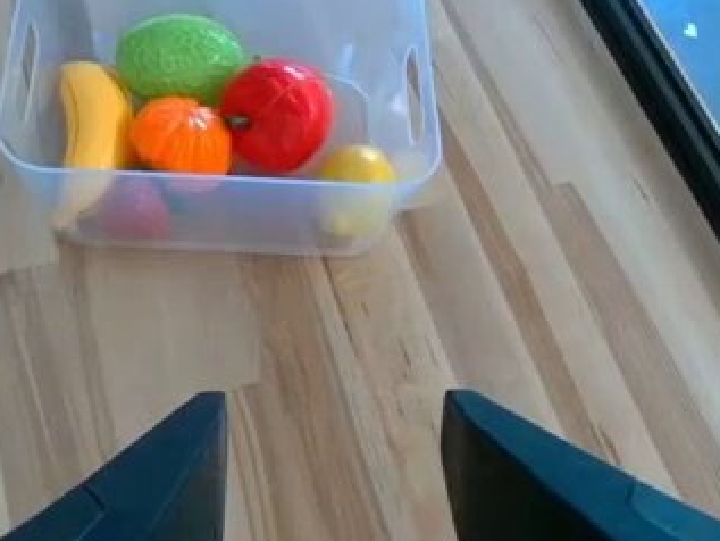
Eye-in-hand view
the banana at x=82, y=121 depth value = 0.366 m
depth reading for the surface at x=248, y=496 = 0.332 m
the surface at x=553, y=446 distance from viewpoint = 0.087 m
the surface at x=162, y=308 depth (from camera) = 0.364 m
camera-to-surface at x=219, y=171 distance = 0.382 m
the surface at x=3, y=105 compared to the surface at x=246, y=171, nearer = The surface at x=3, y=105
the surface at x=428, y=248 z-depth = 0.414 m
